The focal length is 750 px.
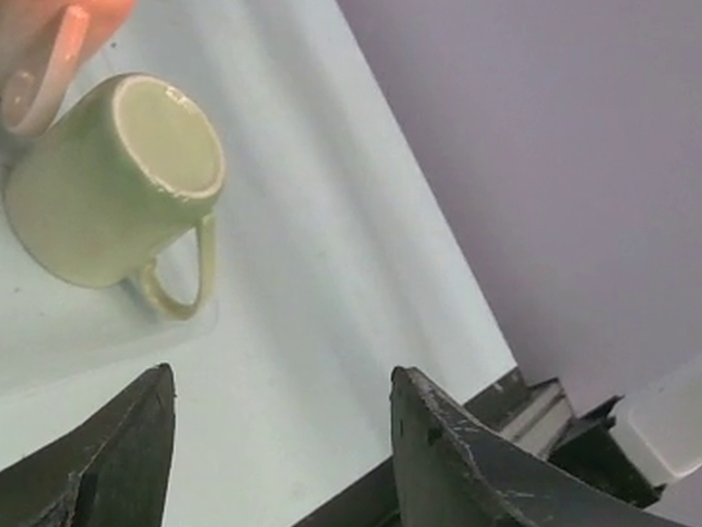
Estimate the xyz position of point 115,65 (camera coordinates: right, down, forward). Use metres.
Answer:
(-0.161, -0.135, 0.503)

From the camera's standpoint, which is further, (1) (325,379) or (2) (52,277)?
(1) (325,379)

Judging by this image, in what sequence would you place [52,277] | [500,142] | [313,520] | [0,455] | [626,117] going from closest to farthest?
[0,455] < [52,277] < [313,520] < [626,117] < [500,142]

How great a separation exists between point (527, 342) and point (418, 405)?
2.617ft

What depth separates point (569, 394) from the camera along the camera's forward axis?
876 mm

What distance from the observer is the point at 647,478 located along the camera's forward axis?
0.498 m

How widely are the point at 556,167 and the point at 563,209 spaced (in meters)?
0.047

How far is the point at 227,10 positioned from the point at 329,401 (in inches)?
14.35

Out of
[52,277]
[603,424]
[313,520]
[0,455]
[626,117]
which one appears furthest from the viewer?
[626,117]

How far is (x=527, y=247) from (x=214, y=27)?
0.439 meters

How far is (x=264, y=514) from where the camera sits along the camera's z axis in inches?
16.84

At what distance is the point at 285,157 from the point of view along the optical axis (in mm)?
631

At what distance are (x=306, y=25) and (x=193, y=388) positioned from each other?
0.479 m

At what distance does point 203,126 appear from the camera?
0.400 m

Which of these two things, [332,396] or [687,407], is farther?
[332,396]

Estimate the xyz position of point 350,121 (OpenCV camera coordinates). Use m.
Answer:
(-0.002, -0.144, 0.766)

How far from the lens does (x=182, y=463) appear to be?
0.396 metres

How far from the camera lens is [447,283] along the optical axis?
781 millimetres

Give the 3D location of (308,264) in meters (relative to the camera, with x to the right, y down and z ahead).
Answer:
(-0.034, 0.001, 0.585)

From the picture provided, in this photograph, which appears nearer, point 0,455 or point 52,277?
point 0,455

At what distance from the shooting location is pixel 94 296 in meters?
0.400

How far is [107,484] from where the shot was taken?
9.5 cm

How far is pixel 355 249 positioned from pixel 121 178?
0.330 metres
